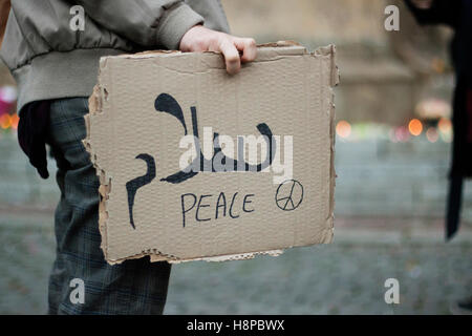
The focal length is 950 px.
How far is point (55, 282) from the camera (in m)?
1.742
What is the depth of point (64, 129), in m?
1.603
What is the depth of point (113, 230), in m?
1.455
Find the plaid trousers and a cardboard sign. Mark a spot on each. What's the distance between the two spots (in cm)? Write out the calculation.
Plaid trousers: pixel (85, 234), depth ≈ 161.9 cm
Cardboard sign: pixel (214, 153), depth ≈ 148.3 cm
Gap in the image plane ≈ 26.1 cm
Depth gap = 161.9 - 148.3 = 13.6 cm
Total distance = √(gap in the image plane² + depth gap²) = √(26.1² + 13.6²) = 29.4 cm
